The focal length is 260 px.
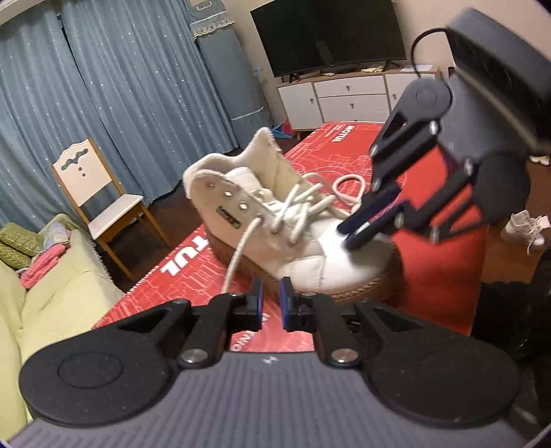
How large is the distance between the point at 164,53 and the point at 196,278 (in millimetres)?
2634

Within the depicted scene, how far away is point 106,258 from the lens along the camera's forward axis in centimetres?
179.0

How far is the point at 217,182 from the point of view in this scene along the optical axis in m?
0.22

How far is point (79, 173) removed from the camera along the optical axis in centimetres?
145.2

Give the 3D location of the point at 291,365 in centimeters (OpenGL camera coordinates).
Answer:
(0.5, -3.7, -5.7)

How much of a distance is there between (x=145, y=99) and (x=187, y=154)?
0.75 metres

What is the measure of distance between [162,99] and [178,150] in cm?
56.2

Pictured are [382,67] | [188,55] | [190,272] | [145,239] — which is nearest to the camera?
[190,272]

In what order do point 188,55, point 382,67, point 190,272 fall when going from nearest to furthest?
point 190,272
point 382,67
point 188,55

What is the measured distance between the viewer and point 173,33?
202.7cm

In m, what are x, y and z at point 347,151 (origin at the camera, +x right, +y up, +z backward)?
(0.152, 0.132, -0.475)

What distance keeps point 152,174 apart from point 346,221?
2450 millimetres

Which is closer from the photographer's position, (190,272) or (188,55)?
(190,272)

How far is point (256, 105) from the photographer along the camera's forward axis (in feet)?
8.25

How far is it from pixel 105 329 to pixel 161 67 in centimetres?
273.8

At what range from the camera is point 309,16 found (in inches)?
61.52

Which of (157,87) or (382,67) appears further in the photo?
(157,87)

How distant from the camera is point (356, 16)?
53.36 inches

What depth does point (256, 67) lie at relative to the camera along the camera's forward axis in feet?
7.77

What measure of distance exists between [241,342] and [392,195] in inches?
7.68

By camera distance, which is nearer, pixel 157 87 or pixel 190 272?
pixel 190 272

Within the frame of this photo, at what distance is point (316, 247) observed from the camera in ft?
0.71

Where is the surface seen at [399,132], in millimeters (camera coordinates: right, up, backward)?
(117, 78, -203)
